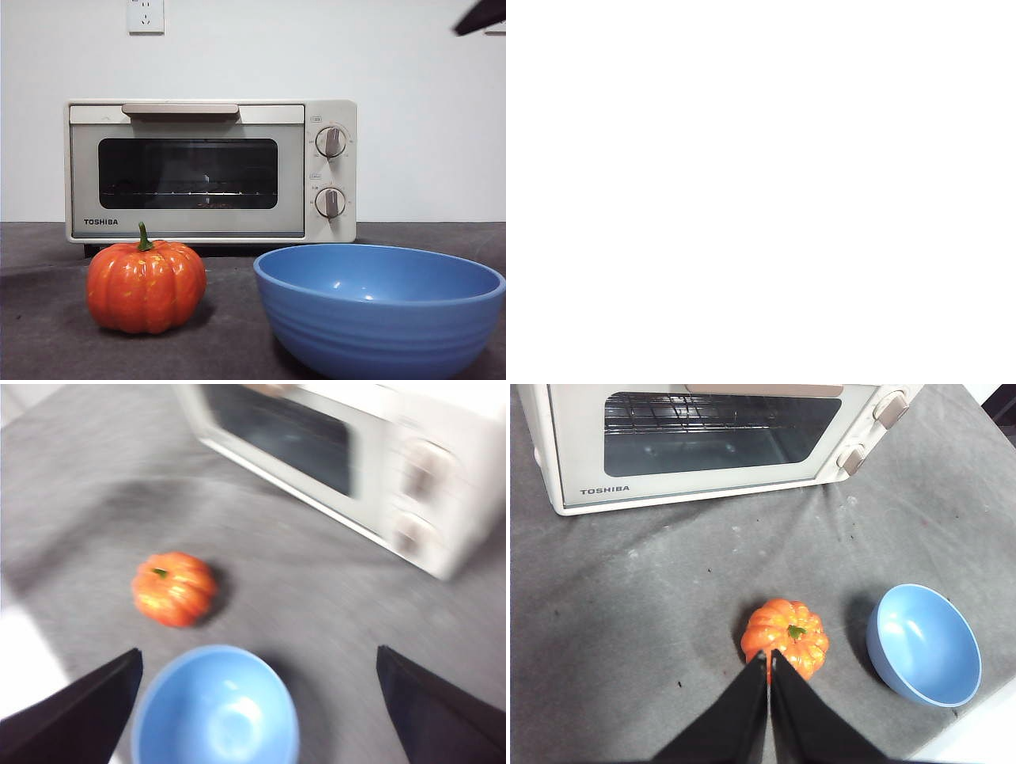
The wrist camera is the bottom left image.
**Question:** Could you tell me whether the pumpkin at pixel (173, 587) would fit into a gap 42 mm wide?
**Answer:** no

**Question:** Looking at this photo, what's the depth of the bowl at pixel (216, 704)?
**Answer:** around 350 mm

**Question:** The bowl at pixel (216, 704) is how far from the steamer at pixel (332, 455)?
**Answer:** around 261 mm

